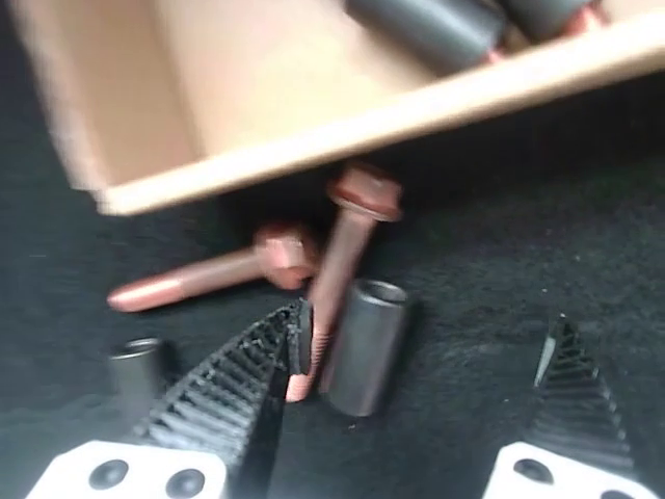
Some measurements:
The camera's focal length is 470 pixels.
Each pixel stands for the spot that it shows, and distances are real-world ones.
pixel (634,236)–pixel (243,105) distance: 11 cm
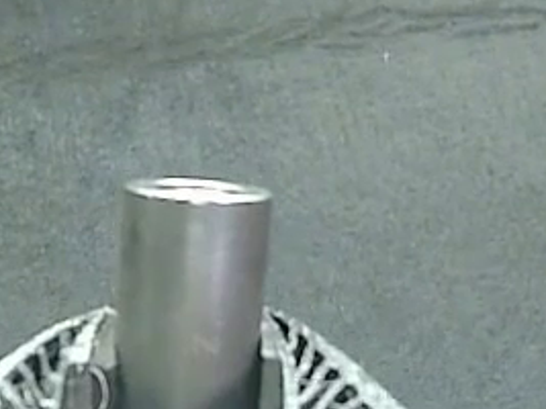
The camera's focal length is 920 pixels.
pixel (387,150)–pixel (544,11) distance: 10 cm
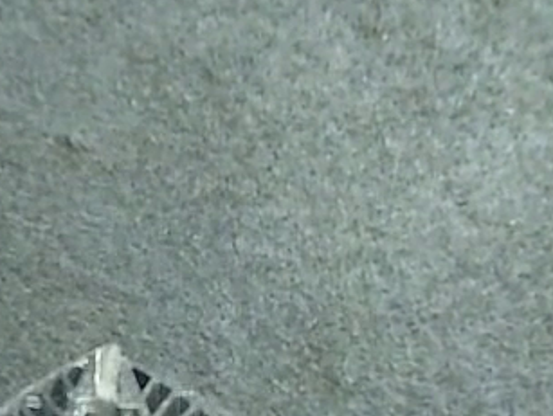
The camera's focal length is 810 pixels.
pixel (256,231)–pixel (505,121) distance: 5 cm
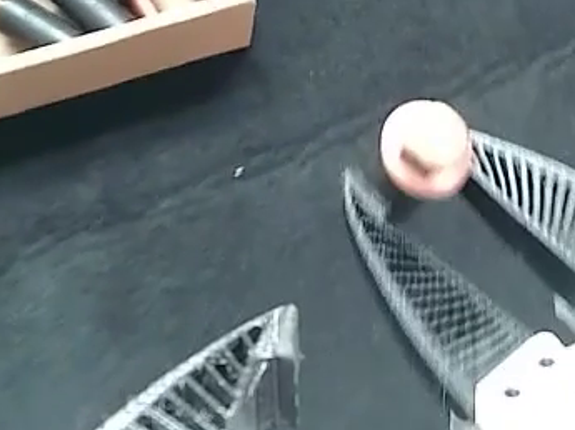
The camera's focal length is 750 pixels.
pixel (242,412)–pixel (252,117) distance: 23 cm
